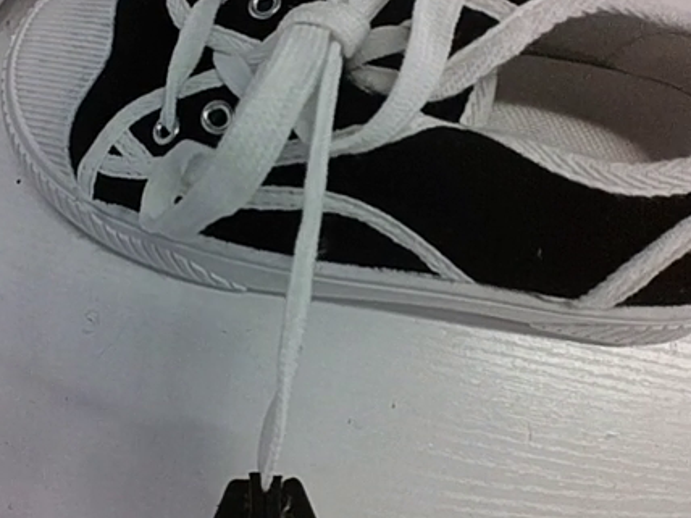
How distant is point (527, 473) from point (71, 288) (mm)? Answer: 160
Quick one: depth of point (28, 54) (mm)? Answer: 143
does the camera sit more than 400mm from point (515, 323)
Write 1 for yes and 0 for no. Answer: 0
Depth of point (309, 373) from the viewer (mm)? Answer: 163
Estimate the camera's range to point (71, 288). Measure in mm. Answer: 172
